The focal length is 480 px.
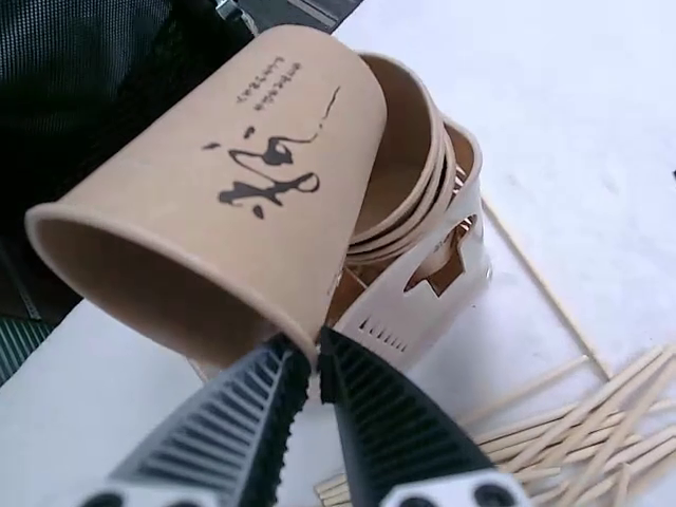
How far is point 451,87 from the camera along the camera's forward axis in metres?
0.341

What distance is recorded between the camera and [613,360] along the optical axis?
0.911 feet

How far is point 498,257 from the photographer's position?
30.7 cm

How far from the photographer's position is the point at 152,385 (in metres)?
0.360

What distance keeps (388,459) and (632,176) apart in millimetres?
287

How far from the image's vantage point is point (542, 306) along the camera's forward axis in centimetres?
29.5

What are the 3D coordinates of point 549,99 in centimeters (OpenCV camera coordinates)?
(14.8, -9.9, 32.1)

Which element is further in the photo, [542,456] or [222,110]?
[542,456]

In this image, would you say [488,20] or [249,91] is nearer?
[249,91]

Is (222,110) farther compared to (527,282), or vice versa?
(527,282)

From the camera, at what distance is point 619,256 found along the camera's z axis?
289mm

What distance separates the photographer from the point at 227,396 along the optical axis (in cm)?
10.1

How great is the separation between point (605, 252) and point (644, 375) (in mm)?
73

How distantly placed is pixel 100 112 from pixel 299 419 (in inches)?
18.57

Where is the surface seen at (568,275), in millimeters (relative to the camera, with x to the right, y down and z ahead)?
(148, 17, 295)

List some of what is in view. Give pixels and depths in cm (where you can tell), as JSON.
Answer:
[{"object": "basket", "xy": [438, 279]}, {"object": "paper cup", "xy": [227, 202], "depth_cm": 10.6}]

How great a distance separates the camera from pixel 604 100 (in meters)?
0.312

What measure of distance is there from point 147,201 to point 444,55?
30.3 cm
